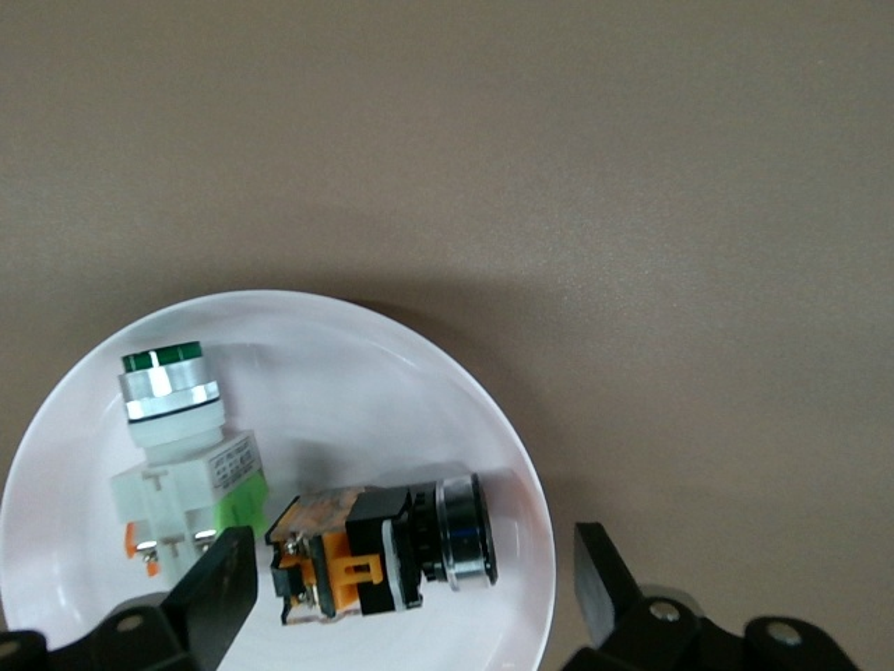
Which of the white switch seen at (x=180, y=445) or the orange switch seen at (x=380, y=550) leaves more empty space between itself and the bottom of the image?
Answer:
the white switch
Suppose someone rolled the white switch seen at (x=180, y=445) directly at the orange switch seen at (x=380, y=550). Would it head toward the right or left of the photo?
Answer:
right
Suppose the orange switch seen at (x=380, y=550) slid a tiny bit left within the picture. Would its on-screen distance from the white switch seen at (x=180, y=445) grow?
Answer:
no
Pushing a blind up over this picture from the bottom, which disappears first: the white switch seen at (x=180, y=445) or the orange switch seen at (x=380, y=550)?
Answer:
the orange switch
